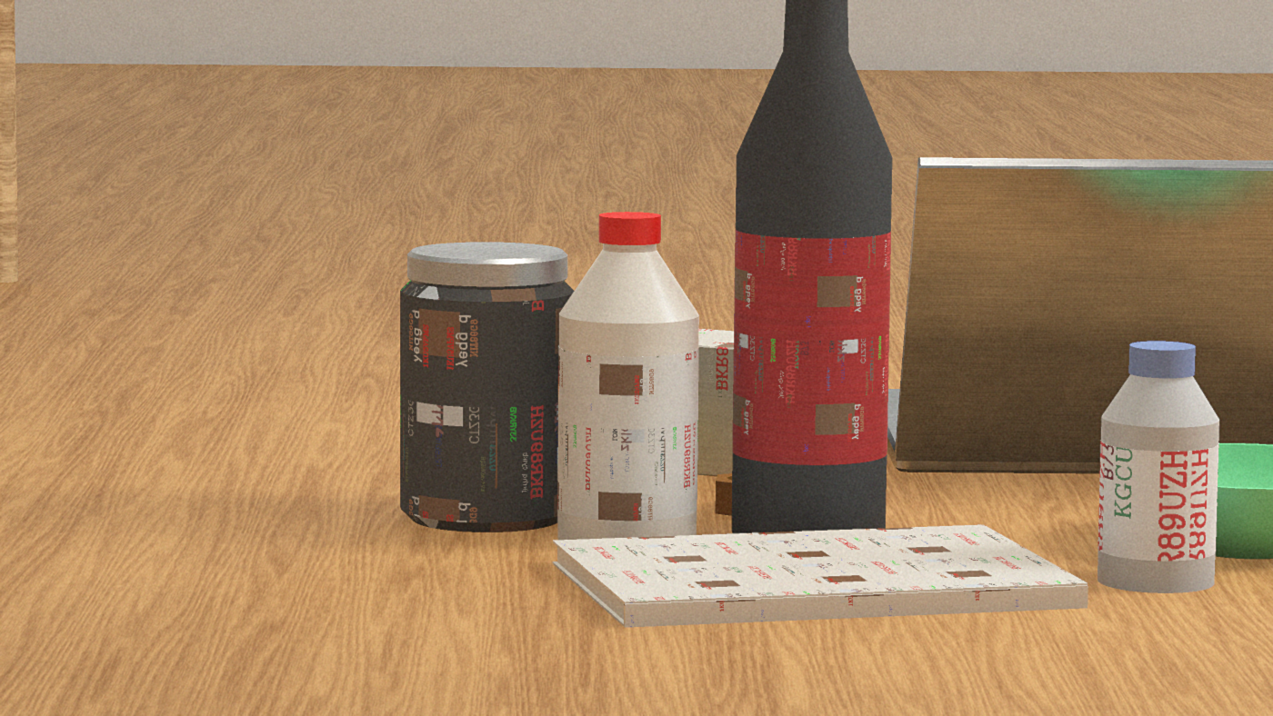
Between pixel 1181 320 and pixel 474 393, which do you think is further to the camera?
pixel 1181 320

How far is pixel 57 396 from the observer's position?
2353 mm

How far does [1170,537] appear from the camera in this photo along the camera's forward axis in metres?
1.796

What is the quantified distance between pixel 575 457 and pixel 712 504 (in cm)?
14.3

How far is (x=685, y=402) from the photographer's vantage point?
1891 mm

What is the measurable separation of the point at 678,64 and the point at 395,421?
2.996 meters

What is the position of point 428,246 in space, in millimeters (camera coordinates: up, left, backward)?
(56, 104, -1965)

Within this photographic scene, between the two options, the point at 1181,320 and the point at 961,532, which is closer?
the point at 961,532

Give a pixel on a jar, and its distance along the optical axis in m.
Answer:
(481,385), 1.916 m

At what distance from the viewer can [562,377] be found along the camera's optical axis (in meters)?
1.897

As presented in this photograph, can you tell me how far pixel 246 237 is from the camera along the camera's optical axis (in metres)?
3.201

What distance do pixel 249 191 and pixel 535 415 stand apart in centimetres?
168.3

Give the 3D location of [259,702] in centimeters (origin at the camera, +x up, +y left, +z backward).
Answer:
(-13.7, 15.0, -156.7)

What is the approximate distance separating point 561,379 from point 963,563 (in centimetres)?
22.4

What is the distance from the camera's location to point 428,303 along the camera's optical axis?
192.0cm

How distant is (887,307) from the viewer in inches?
75.35

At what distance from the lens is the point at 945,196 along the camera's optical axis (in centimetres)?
198.9

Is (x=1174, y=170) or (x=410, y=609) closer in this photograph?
(x=410, y=609)

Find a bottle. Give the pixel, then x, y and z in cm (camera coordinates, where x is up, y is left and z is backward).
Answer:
(1158, 476), at (-5.4, -23.8, -179.2)
